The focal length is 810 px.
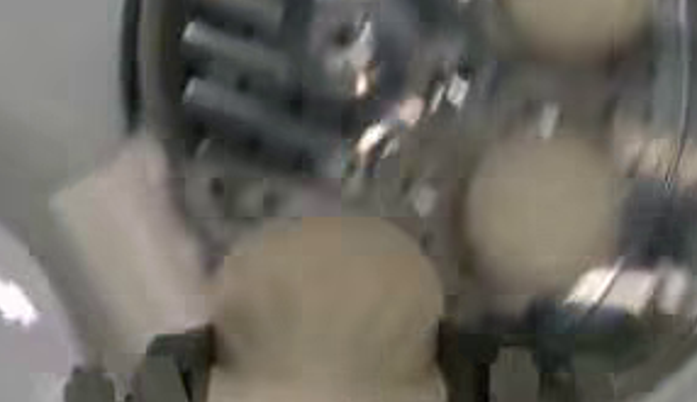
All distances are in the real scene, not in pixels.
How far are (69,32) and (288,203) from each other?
20.5 centimetres

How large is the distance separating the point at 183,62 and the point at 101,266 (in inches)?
3.80

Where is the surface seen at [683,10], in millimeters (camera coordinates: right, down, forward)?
(172, -98, 421)

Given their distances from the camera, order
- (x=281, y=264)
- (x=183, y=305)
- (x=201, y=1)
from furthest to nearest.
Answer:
(x=201, y=1) → (x=183, y=305) → (x=281, y=264)

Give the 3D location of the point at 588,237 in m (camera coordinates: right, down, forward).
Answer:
(0.103, 0.015, 0.356)

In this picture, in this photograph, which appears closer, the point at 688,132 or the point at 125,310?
the point at 125,310

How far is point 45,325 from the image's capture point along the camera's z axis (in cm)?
45.9

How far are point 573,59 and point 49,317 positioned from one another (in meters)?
0.32

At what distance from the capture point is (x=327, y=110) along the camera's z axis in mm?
363

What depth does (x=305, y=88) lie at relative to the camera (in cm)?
36.0

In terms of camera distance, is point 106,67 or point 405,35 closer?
point 405,35

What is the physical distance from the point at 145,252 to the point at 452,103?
0.538ft

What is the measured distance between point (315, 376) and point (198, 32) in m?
0.17

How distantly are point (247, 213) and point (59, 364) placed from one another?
0.19 m

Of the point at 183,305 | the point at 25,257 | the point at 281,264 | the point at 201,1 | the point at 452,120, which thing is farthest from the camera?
the point at 25,257

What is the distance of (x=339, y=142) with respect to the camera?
0.37 metres

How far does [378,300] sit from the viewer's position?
0.23m

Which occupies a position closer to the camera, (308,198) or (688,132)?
(308,198)

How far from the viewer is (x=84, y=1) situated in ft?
1.55

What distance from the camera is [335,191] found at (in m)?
0.37

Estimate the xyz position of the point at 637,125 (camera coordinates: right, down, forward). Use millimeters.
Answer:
(145, -39, 414)

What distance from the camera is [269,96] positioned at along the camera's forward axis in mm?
354

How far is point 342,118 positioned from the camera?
36.5 cm
